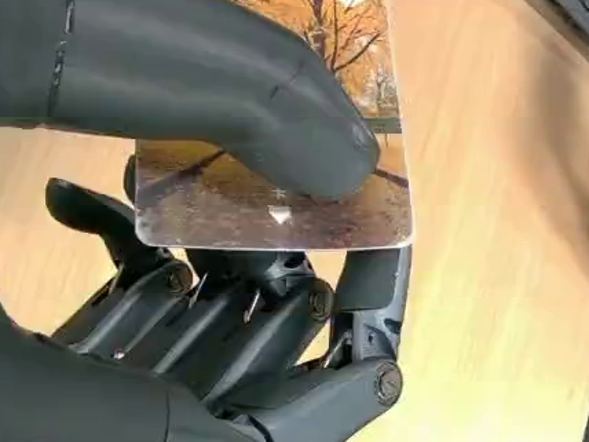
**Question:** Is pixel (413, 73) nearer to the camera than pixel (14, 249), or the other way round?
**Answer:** Pixel (14, 249).

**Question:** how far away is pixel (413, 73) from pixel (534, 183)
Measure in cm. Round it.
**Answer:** Around 14 cm.

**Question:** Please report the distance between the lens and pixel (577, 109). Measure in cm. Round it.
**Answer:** Around 43 cm.

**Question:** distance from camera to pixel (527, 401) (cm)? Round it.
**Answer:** Around 44 cm.

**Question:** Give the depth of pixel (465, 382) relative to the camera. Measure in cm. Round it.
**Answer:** Around 39 cm.

